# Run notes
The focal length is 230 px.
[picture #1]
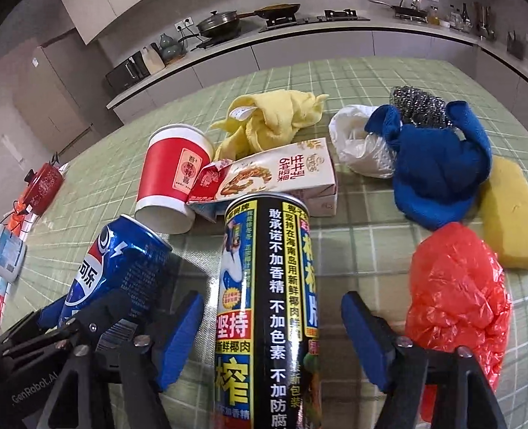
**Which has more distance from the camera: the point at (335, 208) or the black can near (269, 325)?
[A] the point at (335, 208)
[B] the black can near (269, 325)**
A

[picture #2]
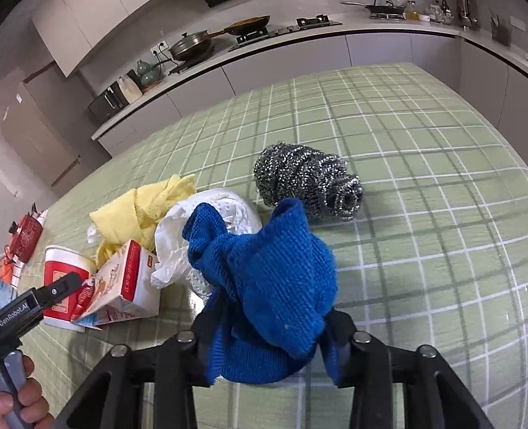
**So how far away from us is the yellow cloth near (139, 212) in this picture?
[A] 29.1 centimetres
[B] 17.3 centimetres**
B

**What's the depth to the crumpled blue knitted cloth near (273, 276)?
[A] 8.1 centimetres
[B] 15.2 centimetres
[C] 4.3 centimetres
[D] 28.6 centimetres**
A

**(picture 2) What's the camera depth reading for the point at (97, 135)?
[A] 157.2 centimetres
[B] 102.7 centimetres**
A

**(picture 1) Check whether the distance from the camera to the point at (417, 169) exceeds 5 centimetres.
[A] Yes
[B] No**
A

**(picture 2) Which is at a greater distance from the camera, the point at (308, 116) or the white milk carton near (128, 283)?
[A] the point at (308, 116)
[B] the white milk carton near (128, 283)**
A

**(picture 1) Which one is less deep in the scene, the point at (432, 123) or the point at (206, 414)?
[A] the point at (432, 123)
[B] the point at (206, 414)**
B

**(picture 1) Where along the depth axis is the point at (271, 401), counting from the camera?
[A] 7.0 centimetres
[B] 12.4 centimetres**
A

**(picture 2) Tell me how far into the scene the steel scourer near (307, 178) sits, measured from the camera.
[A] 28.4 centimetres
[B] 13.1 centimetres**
B

